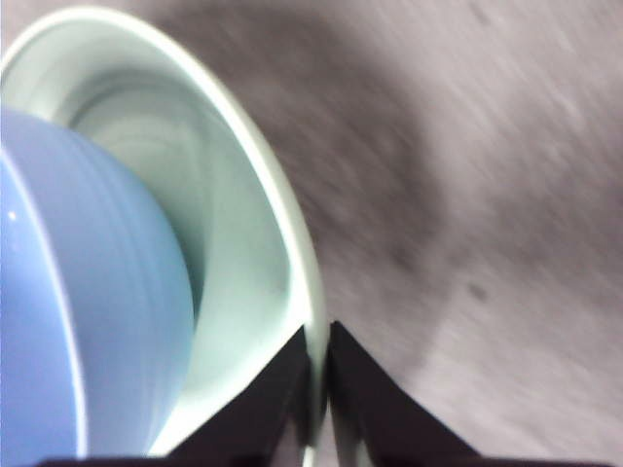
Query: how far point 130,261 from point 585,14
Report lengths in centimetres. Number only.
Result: 13.6
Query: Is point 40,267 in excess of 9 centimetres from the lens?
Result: yes
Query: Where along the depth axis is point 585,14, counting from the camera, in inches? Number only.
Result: 4.6
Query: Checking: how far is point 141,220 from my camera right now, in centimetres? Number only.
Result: 12.1
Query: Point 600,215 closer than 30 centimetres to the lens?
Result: yes
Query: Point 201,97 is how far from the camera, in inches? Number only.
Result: 5.2
